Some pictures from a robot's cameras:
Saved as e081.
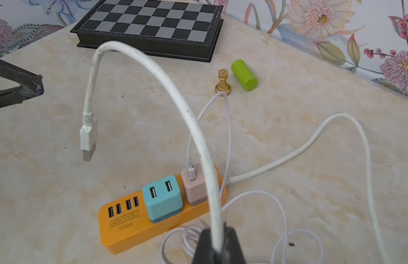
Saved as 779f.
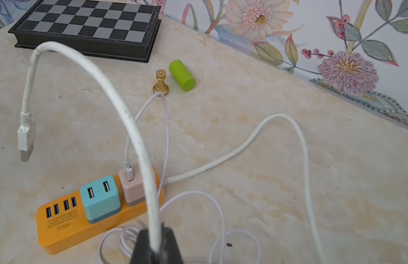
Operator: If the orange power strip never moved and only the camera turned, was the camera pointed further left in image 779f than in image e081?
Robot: no
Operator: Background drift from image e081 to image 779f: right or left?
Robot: left
